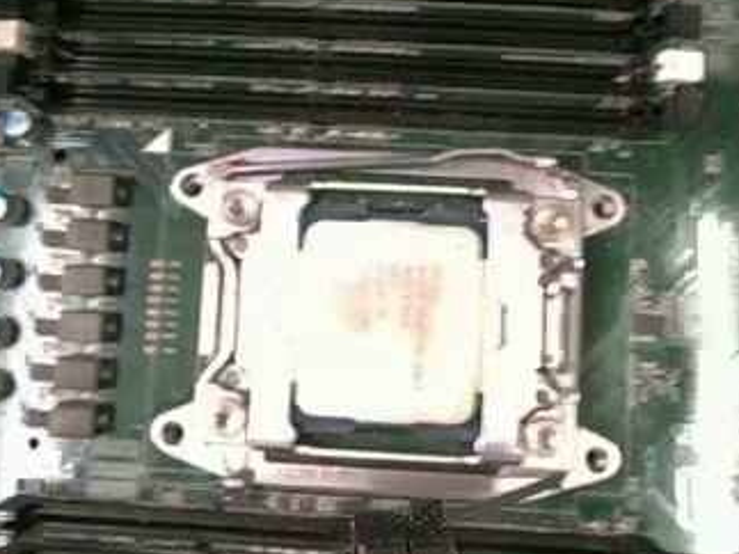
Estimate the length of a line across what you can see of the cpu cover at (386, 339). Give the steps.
Real span ≈ 7.6 cm
Endpoints: (384, 496), (390, 153)
Span in pixels = sqrt((390 - 384)^2 + (496 - 153)^2) = 343 px
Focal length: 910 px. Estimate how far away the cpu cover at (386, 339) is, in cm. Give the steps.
Distance from the camera = focal length * real span / span in pixels = 910 * 7.6 / 343 = 20.2 cm
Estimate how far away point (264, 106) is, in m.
0.211
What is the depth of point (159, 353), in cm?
20.5
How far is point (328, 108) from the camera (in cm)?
20.9
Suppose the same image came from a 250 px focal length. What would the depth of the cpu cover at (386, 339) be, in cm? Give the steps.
Distance from the camera = focal length * real span / span in pixels = 250 * 7.6 / 343 = 5.5 cm
